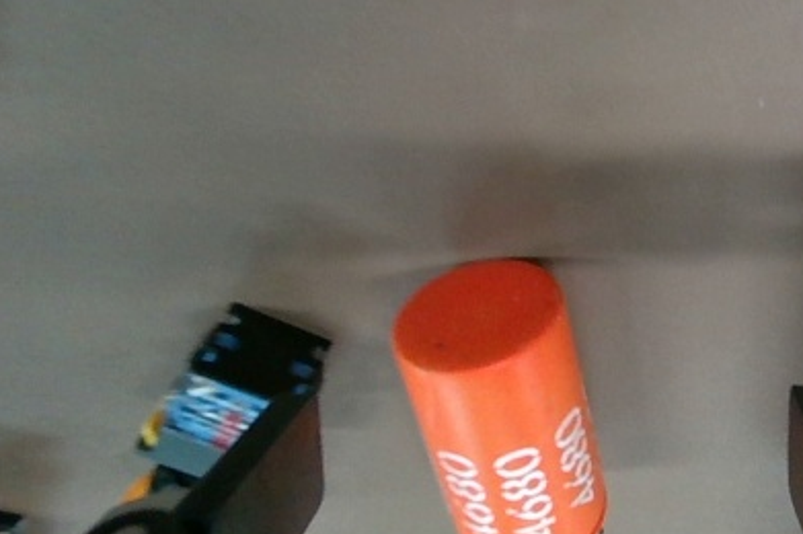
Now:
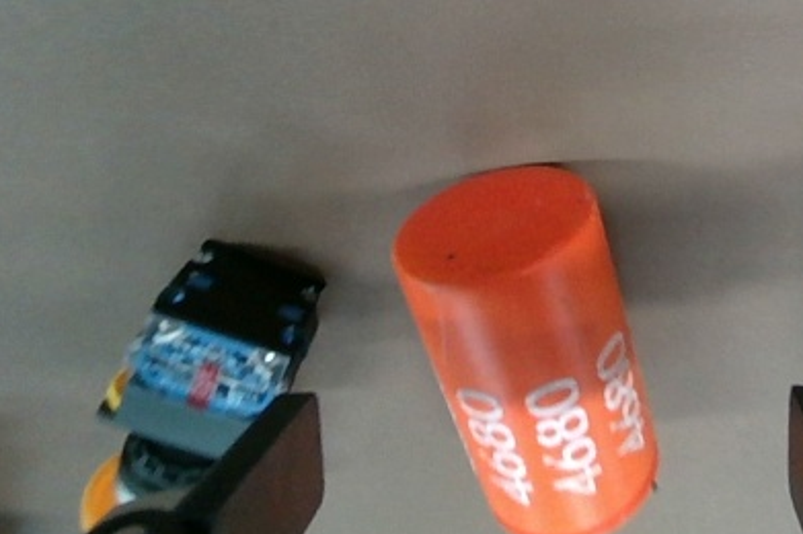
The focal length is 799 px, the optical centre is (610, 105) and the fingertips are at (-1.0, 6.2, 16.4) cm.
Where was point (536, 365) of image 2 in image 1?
[505, 436]
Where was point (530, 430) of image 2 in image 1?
[498, 487]
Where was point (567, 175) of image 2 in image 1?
[542, 273]
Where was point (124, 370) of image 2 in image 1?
[159, 413]
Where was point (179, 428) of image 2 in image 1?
[204, 463]
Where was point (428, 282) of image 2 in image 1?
[419, 366]
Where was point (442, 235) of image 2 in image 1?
[433, 324]
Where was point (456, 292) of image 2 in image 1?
[442, 375]
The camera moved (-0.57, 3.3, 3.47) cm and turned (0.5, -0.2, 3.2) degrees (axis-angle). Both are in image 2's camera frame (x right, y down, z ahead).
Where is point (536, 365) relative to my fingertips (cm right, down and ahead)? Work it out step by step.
Same point in image 1: (505, 436)
Lens distortion: small
Without the rotation = (505, 436) rotated by (-0.5, 0.2, -3.2) degrees = (526, 449)
Shift in y = 449 - 365 = 84 px
Pixels from centre = 449 - 105 = 344 px
Depth = (focal length × move down - pixels from centre × move ahead) / shift = (799 × 3.3 - 344 × 3.47) / 84 = (2636.7 - 1193.68) / 84 = 1443.02 / 84 = 17.2 cm
Right of the camera = (x - centre x) × depth / focal length = (536 - 610) × 17.2 / 799 = -1.6 cm
Down from the camera = (y - centre y) × depth / focal length = (365 - 105) × 17.2 / 799 = 5.6 cm
Offset = (right, down, depth) - fingertips = (-1.6, 5.6, 17.2) - (-1.0, 6.2, 16.4) = (-0.6, -0.6, 0.8) cm
Between the fingers? maybe
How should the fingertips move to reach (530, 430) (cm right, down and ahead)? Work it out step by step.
Same point in image 1: (498, 487)
Lens distortion: small
Without the rotation = (498, 487) rotated by (-0.5, 0.2, -3.2) degrees = (522, 501)
Shift in y = 501 - 430 = 71 px
Pixels from centre = 501 - 105 = 396 px
Depth = (focal length × move down - pixels from centre × move ahead) / shift = (799 × 3.3 - 396 × 3.47) / 71 = (2636.7 - 1374.12) / 71 = 1262.58 / 71 = 17.8 cm
Right of the camera = (x - centre x) × depth / focal length = (530 - 610) × 17.8 / 799 = -1.8 cm
Down from the camera = (y - centre y) × depth / focal length = (430 - 105) × 17.8 / 799 = 7.2 cm
Offset = (right, down, depth) - fingertips = (-1.8, 7.2, 17.8) - (-1.0, 6.2, 16.4) = (-0.8, 1.0, 1.4) cm
Between the fingers? maybe
